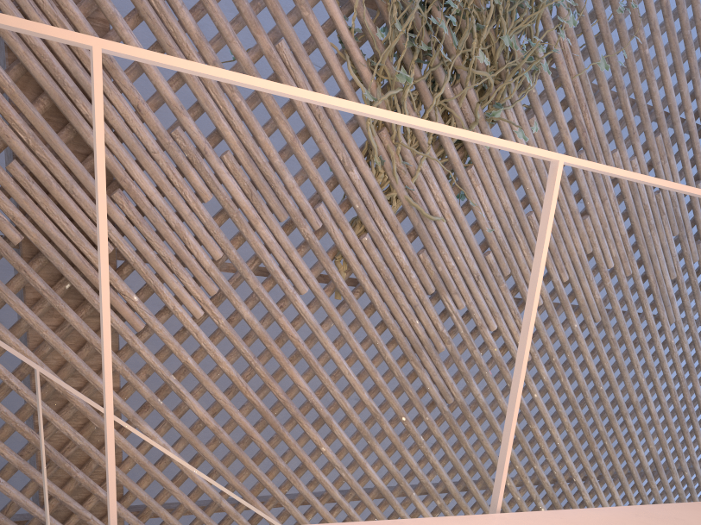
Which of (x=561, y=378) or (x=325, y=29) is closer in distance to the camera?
(x=325, y=29)

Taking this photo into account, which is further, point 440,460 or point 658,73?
point 658,73

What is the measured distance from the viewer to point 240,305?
7.66 ft

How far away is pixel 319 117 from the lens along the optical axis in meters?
2.47

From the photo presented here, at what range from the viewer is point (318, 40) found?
8.10 ft

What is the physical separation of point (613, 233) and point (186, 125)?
5.94ft

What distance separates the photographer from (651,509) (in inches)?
44.8

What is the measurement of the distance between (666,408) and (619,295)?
5.00 ft

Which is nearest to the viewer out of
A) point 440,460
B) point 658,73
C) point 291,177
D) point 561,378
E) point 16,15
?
point 16,15

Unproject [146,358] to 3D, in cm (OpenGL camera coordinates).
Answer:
(-60, -27, -218)

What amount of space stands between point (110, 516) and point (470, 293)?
7.08ft

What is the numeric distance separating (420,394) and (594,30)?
276 centimetres

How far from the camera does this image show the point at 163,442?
86.8 inches

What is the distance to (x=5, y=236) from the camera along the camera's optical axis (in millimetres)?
2067

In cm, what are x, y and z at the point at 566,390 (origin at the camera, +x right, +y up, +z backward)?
(95, -51, -315)

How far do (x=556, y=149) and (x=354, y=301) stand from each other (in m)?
1.00

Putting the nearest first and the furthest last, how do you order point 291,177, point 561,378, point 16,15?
point 16,15
point 291,177
point 561,378

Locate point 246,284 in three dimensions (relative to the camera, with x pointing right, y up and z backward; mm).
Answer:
(-524, -114, -3887)

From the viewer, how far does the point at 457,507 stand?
116 inches

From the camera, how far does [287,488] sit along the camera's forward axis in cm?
249

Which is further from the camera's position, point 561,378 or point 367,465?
point 561,378

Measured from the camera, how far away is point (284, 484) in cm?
250

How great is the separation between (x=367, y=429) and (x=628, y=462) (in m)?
1.61
